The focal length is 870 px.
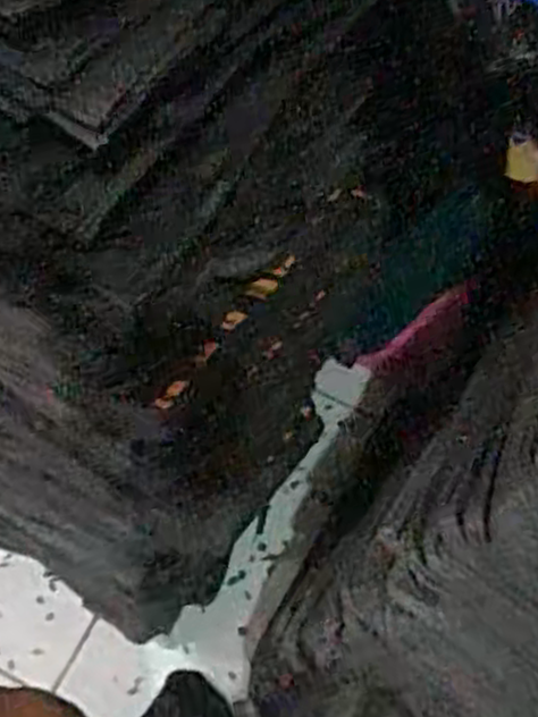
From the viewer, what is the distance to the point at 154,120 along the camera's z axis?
1.846 ft

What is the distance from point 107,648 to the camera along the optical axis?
0.896 m

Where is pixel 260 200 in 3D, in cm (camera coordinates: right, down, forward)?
(-0.7, -12.3, 65.9)

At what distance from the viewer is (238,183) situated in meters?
0.642

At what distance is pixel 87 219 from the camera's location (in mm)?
605

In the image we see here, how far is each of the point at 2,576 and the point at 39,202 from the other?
0.480 m

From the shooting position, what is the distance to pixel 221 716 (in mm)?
865

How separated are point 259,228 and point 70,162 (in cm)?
16.9

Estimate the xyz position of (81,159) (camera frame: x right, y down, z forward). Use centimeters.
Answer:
(-12.3, -13.1, 56.2)

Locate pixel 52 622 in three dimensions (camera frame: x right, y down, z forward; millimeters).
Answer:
(-211, 255, 906)

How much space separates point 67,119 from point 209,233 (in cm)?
16.0

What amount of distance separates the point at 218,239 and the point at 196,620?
427 mm

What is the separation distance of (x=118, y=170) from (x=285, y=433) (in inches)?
15.25

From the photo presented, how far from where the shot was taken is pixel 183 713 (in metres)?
0.869

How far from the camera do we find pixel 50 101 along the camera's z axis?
50.9 centimetres

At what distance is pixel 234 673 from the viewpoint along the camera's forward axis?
88.5 cm

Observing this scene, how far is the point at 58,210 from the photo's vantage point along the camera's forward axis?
59.3 cm

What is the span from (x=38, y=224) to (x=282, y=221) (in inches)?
7.53
